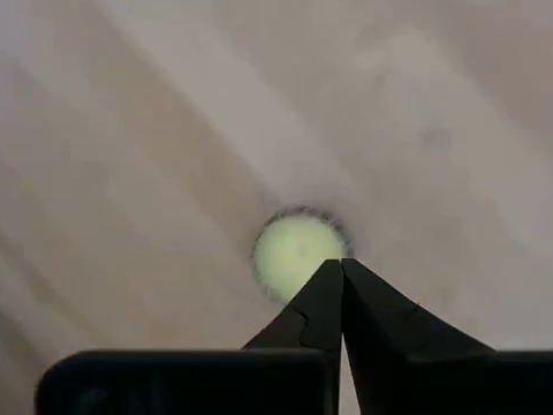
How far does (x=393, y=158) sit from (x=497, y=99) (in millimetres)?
72

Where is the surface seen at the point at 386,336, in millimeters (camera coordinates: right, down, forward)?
(19, 22, 62)

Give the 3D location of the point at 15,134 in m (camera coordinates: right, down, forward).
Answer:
(-0.203, -0.057, 0.304)

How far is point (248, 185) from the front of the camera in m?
0.264

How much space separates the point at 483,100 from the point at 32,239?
345 mm

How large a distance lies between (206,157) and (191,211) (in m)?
0.041

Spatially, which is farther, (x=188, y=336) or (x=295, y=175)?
(x=188, y=336)

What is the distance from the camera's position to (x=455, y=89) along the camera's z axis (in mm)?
227

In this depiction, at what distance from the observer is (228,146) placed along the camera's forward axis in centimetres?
26.5

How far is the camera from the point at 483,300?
231 millimetres

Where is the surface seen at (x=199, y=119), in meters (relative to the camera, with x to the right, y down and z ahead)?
(-0.054, -0.062, 0.269)

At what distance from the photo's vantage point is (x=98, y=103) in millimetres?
286

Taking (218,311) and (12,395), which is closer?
(218,311)

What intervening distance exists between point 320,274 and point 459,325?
0.627 ft

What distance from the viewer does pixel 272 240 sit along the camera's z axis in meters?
0.229

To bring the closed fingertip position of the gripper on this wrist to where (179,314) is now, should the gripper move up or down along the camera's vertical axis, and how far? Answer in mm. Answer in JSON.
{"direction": "down", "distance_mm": 60}

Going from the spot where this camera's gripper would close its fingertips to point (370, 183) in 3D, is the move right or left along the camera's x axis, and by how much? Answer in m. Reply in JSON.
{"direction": "right", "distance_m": 0.044}

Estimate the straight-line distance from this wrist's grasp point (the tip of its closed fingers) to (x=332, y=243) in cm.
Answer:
11.6

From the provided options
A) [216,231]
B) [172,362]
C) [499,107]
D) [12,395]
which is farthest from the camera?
[12,395]

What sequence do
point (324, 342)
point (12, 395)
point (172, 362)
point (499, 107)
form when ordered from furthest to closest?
point (12, 395)
point (499, 107)
point (324, 342)
point (172, 362)

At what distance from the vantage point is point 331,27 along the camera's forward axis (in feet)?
0.798

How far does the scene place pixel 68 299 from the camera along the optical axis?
0.997 ft

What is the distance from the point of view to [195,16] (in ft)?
0.867

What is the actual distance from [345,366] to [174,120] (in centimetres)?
20.9

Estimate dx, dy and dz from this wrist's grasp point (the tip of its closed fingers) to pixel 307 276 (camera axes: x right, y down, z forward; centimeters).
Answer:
(0.1, 2.3, 12.1)

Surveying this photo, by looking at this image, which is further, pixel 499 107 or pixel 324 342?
pixel 499 107
